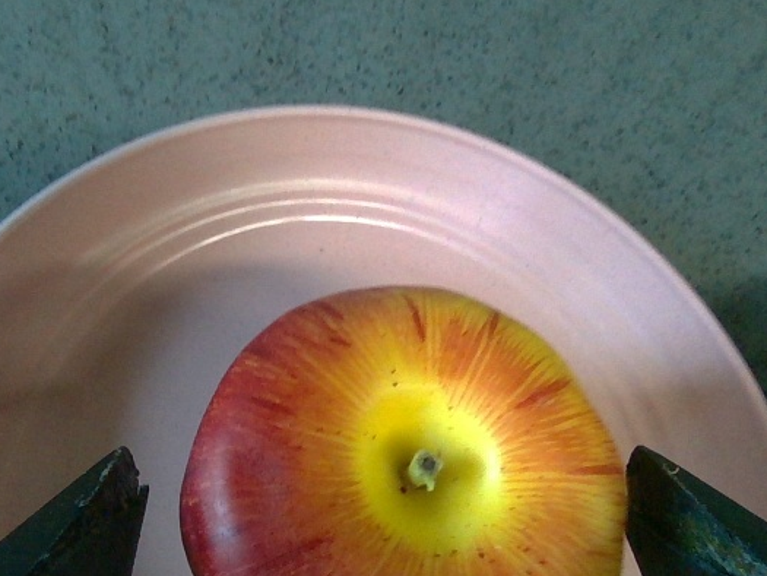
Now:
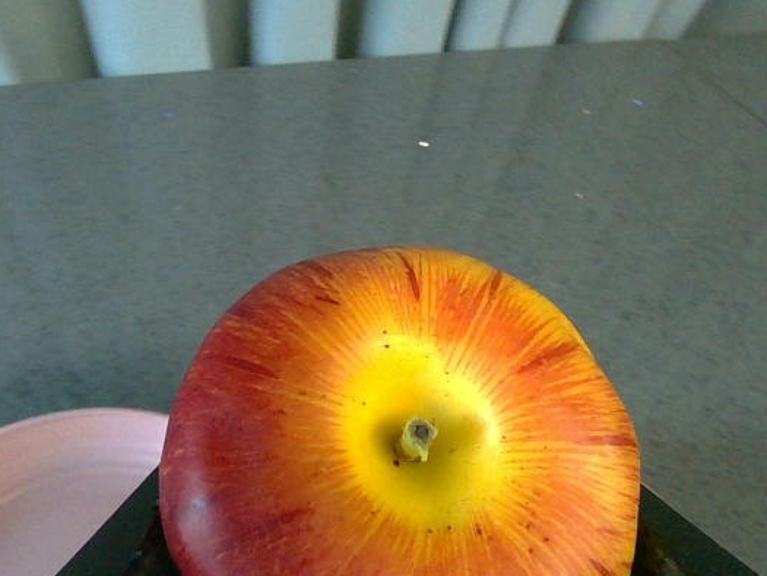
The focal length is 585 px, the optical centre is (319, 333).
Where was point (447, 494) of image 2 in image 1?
moved
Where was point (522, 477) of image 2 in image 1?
moved
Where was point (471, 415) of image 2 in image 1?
moved
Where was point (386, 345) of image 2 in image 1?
moved
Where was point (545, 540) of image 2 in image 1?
moved
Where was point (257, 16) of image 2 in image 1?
out of view
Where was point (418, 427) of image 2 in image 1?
moved
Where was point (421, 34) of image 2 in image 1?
out of view
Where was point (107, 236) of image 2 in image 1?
out of view
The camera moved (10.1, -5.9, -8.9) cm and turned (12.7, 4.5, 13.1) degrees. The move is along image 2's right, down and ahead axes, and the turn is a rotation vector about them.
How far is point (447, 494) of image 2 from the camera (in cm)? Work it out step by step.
In image 1: it moved, so can't triangulate
Depth: about 7.1 cm
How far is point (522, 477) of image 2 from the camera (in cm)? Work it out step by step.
In image 1: it moved, so can't triangulate
Depth: about 7.2 cm
